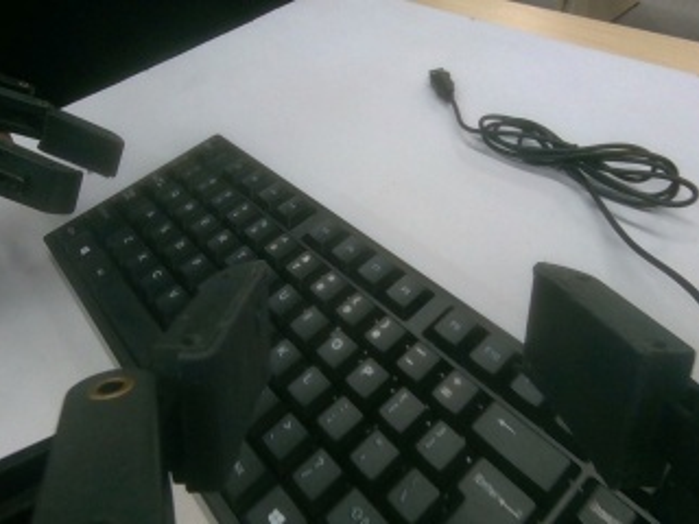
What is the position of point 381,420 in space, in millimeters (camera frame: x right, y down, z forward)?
(12, 59, 177)

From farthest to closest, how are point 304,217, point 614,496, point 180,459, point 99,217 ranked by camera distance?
point 99,217, point 304,217, point 614,496, point 180,459

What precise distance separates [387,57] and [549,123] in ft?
0.531

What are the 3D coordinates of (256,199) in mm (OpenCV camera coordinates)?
(-53, -36, 273)

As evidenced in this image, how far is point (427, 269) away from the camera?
0.815ft

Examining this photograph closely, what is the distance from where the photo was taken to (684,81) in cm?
33.1

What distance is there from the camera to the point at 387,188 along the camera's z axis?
295mm

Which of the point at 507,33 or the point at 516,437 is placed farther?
the point at 507,33

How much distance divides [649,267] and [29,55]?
539mm

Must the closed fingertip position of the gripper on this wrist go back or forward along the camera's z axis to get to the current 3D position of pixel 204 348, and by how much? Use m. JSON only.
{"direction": "back", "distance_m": 0.043}

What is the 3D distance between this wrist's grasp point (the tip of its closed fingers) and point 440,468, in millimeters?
83

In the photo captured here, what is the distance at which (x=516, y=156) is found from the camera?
291 millimetres

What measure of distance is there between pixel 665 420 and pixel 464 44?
0.405 meters

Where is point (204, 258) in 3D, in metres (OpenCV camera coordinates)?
(-0.075, -0.002, 0.245)

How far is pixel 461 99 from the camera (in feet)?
1.159

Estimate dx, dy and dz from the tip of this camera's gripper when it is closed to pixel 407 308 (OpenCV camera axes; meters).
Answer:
(0.015, 0.014, 0.094)

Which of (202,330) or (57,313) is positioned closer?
(202,330)

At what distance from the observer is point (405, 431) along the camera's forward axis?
6.74 inches

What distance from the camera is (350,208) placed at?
28.8cm

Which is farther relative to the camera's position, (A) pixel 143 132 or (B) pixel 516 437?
(A) pixel 143 132

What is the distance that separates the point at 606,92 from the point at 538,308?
12.04 inches

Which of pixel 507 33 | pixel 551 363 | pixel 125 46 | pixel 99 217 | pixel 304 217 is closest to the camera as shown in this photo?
pixel 551 363

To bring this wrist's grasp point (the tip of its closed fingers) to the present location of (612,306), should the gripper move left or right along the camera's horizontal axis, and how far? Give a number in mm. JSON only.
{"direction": "right", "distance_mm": 35}

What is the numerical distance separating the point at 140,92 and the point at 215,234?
0.245 metres

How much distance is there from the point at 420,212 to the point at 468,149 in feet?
0.221

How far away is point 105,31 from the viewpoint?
471 mm

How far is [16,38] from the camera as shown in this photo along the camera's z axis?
17.31 inches
